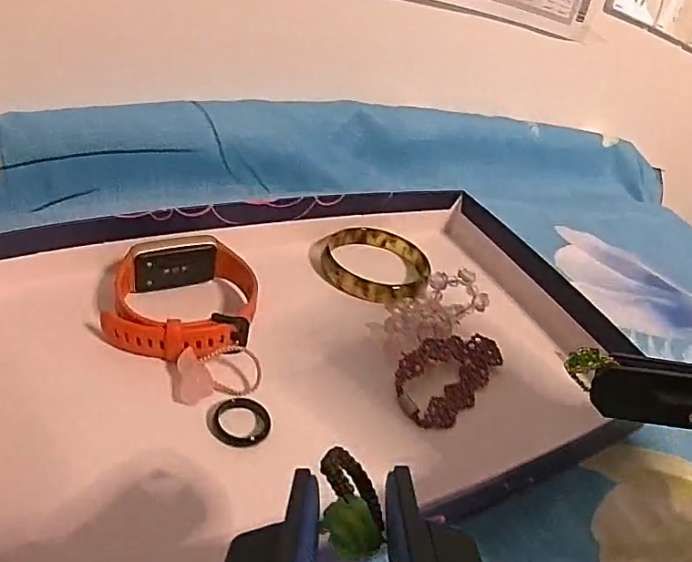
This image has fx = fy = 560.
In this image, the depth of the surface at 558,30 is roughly 46.7 cm.
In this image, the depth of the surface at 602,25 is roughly 48.5 cm.
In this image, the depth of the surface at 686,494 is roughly 22.2 cm.
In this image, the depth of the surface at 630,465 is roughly 23.1 cm.
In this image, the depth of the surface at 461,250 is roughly 35.5 cm.
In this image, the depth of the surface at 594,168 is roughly 56.4 cm.
